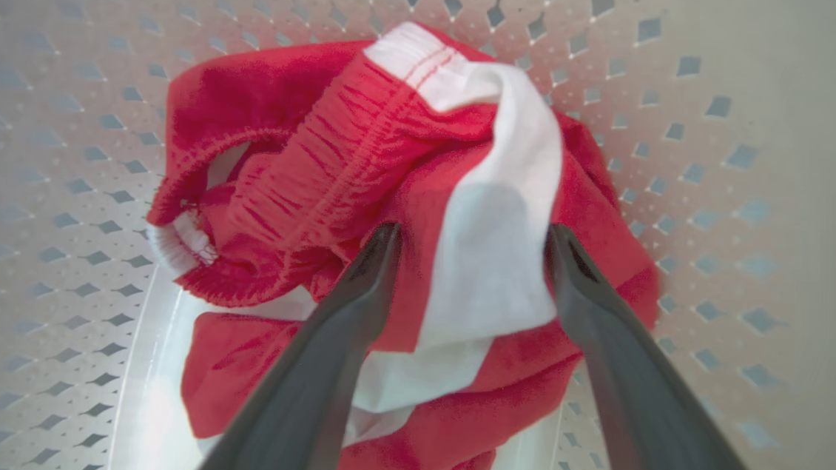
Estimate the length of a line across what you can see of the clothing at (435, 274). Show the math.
True span ≈ 14.8 cm
Edge pixels: (261, 51), (544, 414)
Apparent span = √((544 − 261)² + (414 − 51)²) = 460 px
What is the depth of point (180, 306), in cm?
16.1
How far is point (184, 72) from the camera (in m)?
0.11
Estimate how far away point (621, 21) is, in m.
0.09
